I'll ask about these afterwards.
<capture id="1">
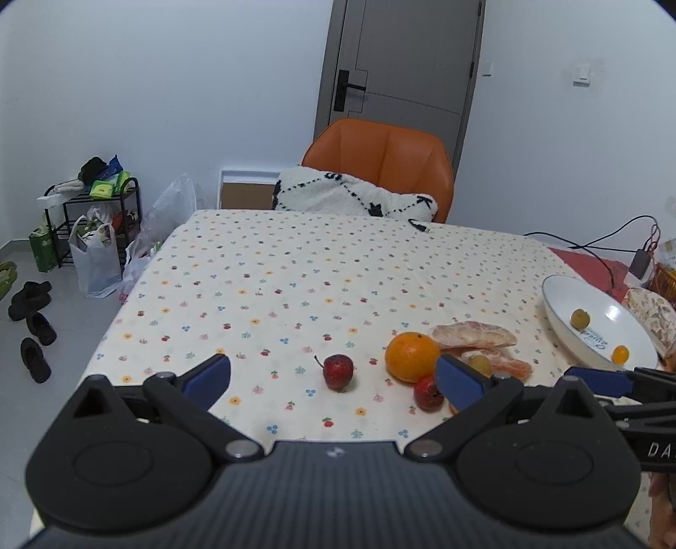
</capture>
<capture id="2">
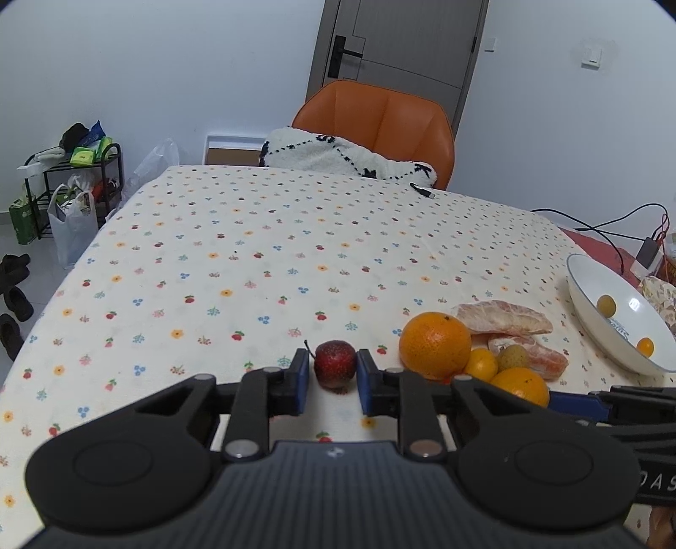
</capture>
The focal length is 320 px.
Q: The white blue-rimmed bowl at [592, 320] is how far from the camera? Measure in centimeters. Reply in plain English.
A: In camera coordinates, the white blue-rimmed bowl at [592, 320] has a depth of 23.0 centimeters.
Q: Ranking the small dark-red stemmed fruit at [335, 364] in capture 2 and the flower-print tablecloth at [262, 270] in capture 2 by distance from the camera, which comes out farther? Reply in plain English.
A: Between the small dark-red stemmed fruit at [335, 364] in capture 2 and the flower-print tablecloth at [262, 270] in capture 2, the more distant from the lens is the flower-print tablecloth.
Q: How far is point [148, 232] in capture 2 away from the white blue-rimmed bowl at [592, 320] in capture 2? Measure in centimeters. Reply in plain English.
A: A straight line from point [148, 232] in capture 2 to the white blue-rimmed bowl at [592, 320] in capture 2 would be 43.3 centimeters long.
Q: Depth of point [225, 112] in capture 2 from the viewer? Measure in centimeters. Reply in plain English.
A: The distance between the camera and point [225, 112] in capture 2 comes out to 139.6 centimeters.
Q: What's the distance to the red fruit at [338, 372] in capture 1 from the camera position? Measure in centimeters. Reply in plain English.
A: Relative to the camera, the red fruit at [338, 372] in capture 1 sits at a depth of 22.0 centimeters.
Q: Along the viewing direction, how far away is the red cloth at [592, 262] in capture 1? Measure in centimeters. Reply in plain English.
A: The camera sees the red cloth at [592, 262] in capture 1 at a depth of 60.1 centimeters.
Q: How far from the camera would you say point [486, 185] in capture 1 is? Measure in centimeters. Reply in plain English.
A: Point [486, 185] in capture 1 appears at a camera distance of 150.3 centimeters.
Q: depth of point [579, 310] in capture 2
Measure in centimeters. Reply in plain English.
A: Point [579, 310] in capture 2 sits 25.3 centimeters from the camera.
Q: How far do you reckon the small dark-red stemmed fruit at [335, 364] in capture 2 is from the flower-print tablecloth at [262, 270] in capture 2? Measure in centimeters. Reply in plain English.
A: The actual distance between the small dark-red stemmed fruit at [335, 364] in capture 2 and the flower-print tablecloth at [262, 270] in capture 2 is close to 11.5 centimeters.
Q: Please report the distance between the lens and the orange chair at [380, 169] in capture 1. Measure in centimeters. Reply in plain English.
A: The camera is separated from the orange chair at [380, 169] in capture 1 by 98.7 centimeters.
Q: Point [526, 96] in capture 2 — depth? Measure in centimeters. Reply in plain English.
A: The distance between the camera and point [526, 96] in capture 2 comes out to 105.9 centimeters.
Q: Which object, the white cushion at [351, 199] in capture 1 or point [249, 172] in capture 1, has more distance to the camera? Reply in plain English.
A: Of the white cushion at [351, 199] in capture 1 and point [249, 172] in capture 1, the one with the larger depth is point [249, 172] in capture 1.
